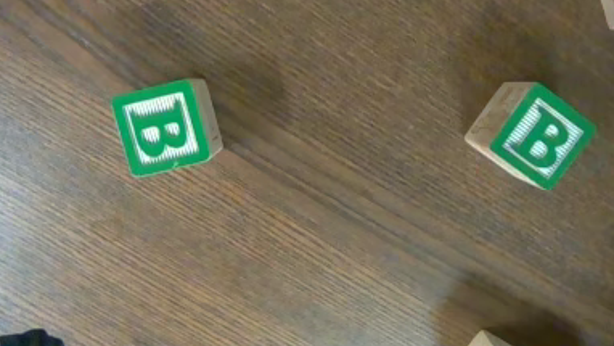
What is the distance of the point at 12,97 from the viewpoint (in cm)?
21.7

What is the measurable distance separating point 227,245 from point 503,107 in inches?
5.02

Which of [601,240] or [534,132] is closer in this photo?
[534,132]

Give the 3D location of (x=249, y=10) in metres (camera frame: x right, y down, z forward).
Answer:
(-0.023, -0.065, 0.211)

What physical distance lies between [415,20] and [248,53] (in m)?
0.070

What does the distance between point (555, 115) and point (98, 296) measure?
0.663ft

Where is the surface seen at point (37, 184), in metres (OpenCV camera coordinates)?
(-0.114, 0.005, 0.223)

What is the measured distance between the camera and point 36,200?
8.81 inches

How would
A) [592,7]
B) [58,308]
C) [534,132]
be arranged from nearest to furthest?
1. [534,132]
2. [592,7]
3. [58,308]

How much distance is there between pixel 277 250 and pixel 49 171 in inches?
4.01

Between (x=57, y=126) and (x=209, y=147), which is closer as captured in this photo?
(x=209, y=147)

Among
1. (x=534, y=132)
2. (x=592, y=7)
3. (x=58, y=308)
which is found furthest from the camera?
(x=58, y=308)

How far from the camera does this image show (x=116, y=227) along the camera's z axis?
0.741 ft

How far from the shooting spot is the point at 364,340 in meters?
0.235

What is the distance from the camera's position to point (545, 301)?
0.761 ft

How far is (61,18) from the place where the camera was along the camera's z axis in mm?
211

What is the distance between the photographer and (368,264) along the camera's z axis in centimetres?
22.9

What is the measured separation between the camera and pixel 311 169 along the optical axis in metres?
0.222

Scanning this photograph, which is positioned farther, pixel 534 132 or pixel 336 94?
pixel 336 94

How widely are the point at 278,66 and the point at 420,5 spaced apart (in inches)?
2.47

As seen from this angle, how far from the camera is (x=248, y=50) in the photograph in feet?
0.700

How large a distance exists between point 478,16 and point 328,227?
0.353 feet

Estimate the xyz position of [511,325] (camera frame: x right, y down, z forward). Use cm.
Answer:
(9.3, 6.9, 23.4)
